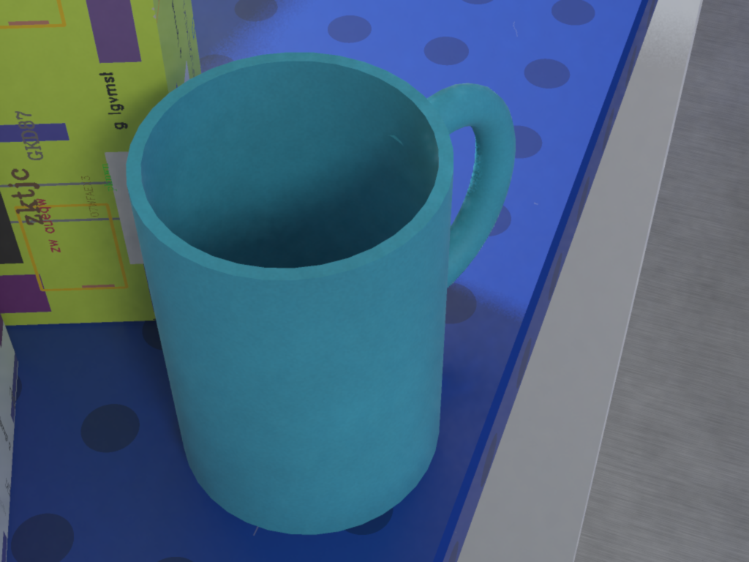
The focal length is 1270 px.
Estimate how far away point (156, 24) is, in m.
0.275
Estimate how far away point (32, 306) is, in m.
0.345
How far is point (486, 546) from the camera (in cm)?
105.7
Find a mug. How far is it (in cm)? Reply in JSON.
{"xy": [329, 343], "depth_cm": 25.3}
